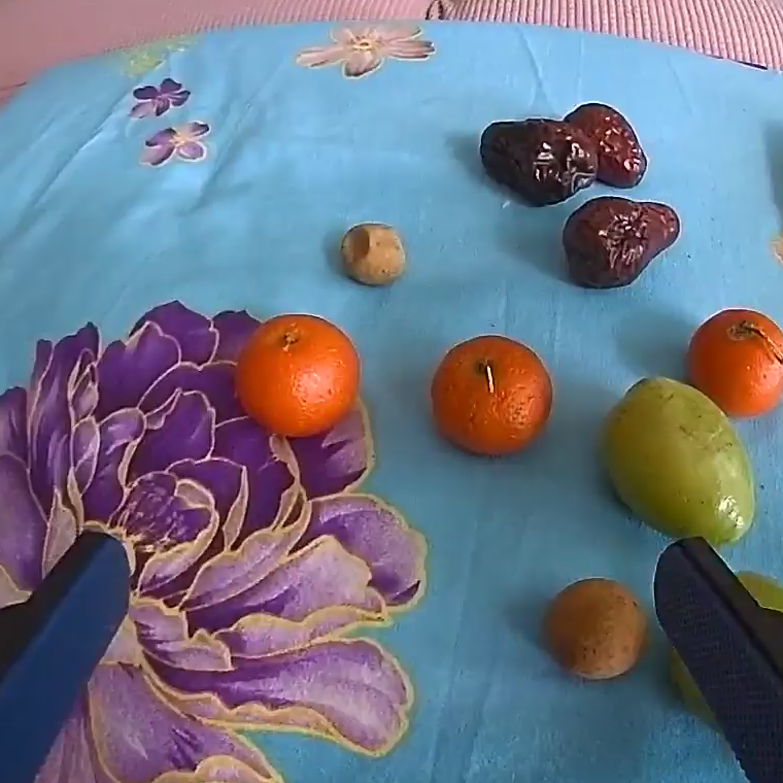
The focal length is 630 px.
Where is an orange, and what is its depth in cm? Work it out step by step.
Position in the image: (492, 390)
Endpoints: (431, 395), (551, 395)
Apparent size = 551 - 431 = 120 px
Physical size ≈ 3.9 cm
Depth = focal length * physical size / apparent size = 630 * 3.9 / 120 = 20.5 cm
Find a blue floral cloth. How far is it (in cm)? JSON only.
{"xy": [327, 744], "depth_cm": 14.2}
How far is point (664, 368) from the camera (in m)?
0.22
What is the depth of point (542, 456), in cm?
20.9
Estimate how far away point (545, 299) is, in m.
0.25
